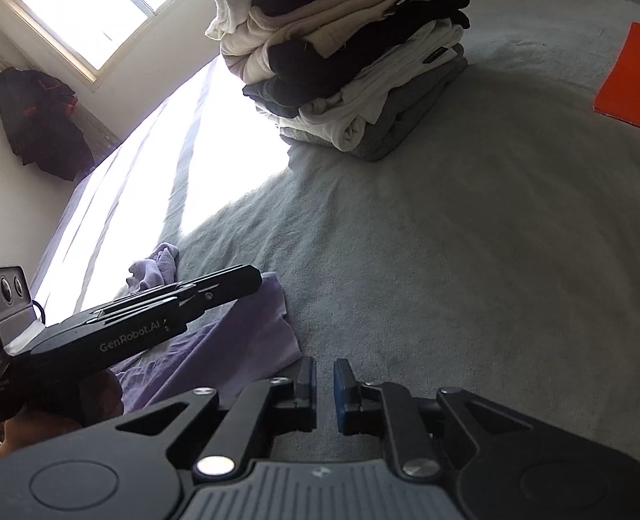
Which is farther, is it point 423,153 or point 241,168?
point 241,168

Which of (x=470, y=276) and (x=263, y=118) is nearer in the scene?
(x=470, y=276)

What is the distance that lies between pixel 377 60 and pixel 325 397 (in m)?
0.229

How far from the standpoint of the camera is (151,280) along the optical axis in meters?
0.315

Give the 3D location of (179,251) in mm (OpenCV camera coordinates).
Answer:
(-158, -12, 375)

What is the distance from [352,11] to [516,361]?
0.715 ft

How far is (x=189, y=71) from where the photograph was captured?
7.379 feet

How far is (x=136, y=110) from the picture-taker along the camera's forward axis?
2361mm

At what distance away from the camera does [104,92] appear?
2184 millimetres

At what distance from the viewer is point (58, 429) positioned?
0.139m

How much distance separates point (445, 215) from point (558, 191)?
0.070 metres

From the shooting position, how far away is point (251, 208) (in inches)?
13.10

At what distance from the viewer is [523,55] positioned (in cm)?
23.6

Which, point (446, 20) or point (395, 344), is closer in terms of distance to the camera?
point (395, 344)

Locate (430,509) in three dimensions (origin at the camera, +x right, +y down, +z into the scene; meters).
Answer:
(0.018, 0.039, 0.043)

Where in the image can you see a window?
(93, 9)

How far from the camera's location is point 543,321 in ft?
0.427

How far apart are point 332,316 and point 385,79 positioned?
0.177 metres
